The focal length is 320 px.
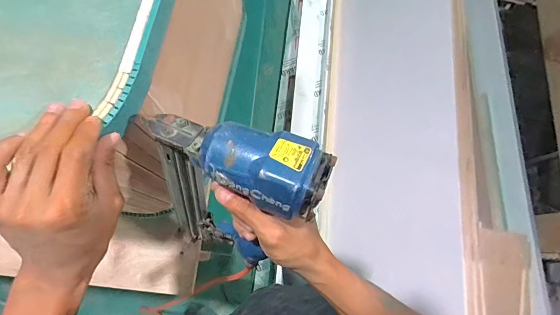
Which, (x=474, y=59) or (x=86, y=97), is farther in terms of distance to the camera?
(x=474, y=59)

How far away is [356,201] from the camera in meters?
1.47

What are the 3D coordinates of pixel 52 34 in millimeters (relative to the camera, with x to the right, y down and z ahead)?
(-216, -117, 308)

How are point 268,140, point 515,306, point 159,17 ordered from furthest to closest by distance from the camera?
point 515,306 → point 159,17 → point 268,140

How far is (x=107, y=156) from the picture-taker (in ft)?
0.94

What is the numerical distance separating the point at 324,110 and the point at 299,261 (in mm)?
1236

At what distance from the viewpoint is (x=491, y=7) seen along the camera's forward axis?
1.12 meters

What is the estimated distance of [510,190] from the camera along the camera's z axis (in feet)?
3.24

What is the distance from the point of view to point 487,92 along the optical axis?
3.604 feet

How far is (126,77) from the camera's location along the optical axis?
0.976 feet

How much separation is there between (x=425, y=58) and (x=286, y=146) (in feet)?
3.98

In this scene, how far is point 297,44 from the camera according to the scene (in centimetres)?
160.1

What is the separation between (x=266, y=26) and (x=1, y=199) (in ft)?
5.19

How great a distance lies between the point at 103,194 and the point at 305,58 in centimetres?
140.6

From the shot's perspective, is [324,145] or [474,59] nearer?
[474,59]

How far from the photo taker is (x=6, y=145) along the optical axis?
0.25 metres

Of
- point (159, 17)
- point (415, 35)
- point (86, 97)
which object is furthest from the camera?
point (415, 35)

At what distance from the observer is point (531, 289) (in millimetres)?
849

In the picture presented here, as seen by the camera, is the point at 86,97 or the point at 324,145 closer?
the point at 86,97

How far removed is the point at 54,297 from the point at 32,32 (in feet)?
0.80

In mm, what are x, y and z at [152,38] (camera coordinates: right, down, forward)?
(-125, -116, 316)

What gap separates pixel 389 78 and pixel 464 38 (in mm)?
363

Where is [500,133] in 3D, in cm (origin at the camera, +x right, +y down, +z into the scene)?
(70.8, -7.7, 104.1)
